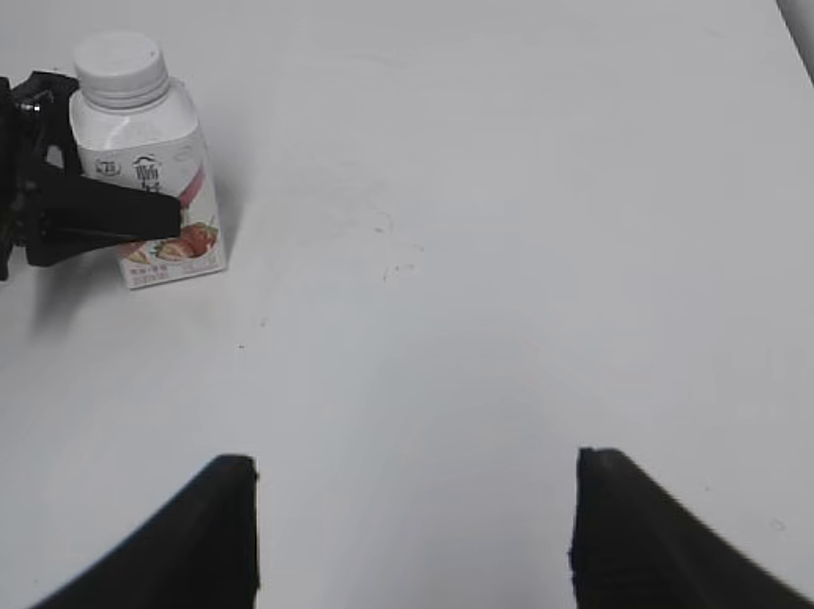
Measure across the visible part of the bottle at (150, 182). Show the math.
Actual span ≈ 13.0 cm
Endpoints: (111, 32), (176, 279)
Apparent span = √((176 − 111)² + (279 − 32)²) = 255 px
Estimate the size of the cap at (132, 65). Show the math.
Actual span ≈ 3.7 cm
Endpoints: (80, 81), (163, 57)
Apparent span = √((163 − 80)² + (81 − 57)²) = 86 px
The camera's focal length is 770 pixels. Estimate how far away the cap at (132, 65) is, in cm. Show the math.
Depth = focal length × actual span / apparent span = 770 × 3.7 / 86 = 33.1 cm
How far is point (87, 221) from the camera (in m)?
0.36
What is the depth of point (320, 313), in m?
0.43
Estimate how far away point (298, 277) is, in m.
0.44
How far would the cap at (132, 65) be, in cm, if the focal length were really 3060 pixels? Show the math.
Depth = focal length × actual span / apparent span = 3060 × 3.7 / 86 = 131.7 cm
